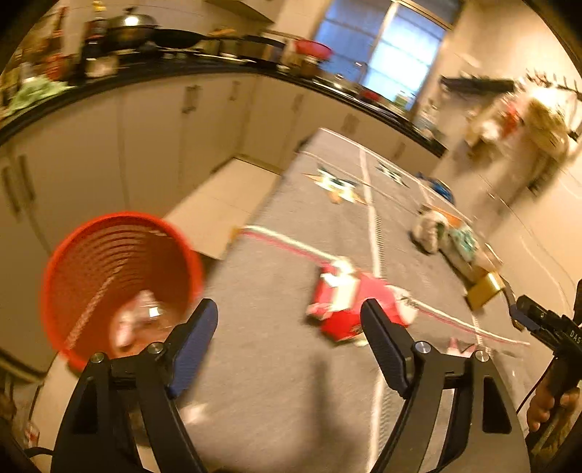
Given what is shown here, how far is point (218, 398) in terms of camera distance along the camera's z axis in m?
0.103

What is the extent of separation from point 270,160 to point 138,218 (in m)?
1.576

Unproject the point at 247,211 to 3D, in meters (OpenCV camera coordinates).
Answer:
(-0.255, -0.182, 1.345)

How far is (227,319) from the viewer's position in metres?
0.141

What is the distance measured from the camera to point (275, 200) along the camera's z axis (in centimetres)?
24.9

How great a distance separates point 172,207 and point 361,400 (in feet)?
4.104

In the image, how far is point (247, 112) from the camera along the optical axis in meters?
1.438

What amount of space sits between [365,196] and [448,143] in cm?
149.7

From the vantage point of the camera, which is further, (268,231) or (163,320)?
(163,320)

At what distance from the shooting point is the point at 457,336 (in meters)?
0.204

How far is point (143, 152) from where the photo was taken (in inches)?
26.70

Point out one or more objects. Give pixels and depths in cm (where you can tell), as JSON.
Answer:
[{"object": "grey mat", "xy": [291, 382], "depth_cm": 12.5}, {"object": "red mesh trash basket", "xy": [120, 277]}]

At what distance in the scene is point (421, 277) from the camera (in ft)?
0.841

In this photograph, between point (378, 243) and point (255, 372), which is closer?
point (255, 372)

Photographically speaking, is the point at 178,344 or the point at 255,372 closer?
the point at 178,344

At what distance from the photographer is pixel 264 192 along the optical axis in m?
1.538

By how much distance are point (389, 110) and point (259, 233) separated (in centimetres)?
205.2

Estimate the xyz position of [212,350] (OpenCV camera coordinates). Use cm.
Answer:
(-4.8, 6.8, 12.3)
